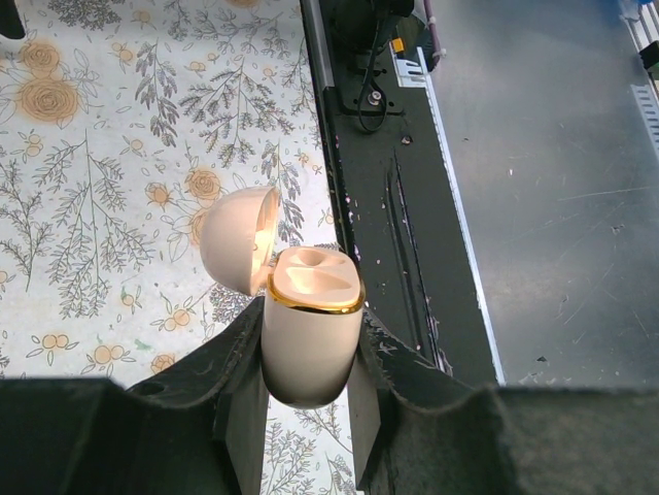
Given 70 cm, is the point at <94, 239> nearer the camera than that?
Yes
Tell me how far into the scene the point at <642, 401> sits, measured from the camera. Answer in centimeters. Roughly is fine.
3 cm
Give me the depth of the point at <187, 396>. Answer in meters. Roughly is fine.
0.07 m
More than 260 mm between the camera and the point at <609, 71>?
Yes
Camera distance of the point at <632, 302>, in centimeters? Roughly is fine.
51 cm
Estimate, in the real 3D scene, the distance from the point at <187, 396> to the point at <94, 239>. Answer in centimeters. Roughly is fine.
31 cm
